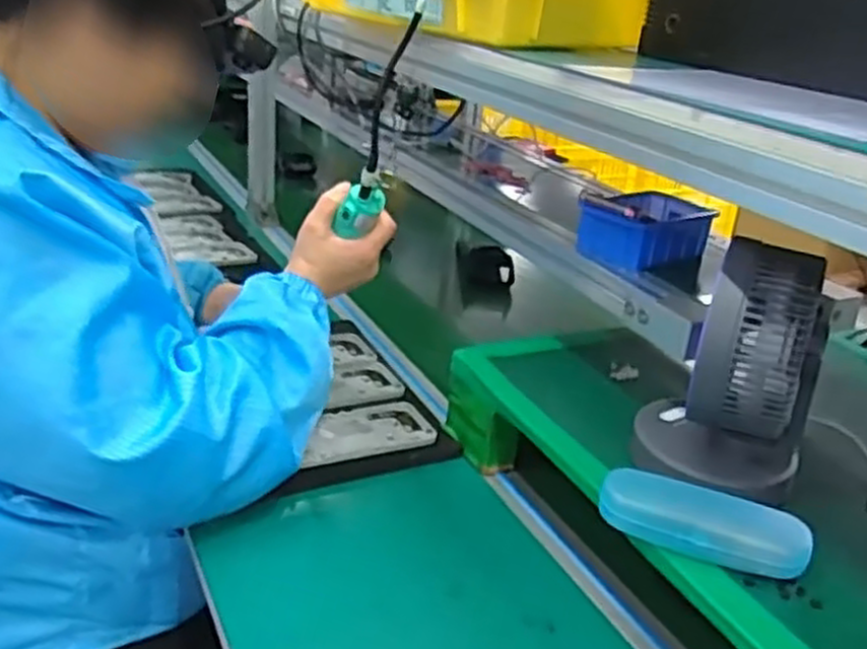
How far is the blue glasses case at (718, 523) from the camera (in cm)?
61.3
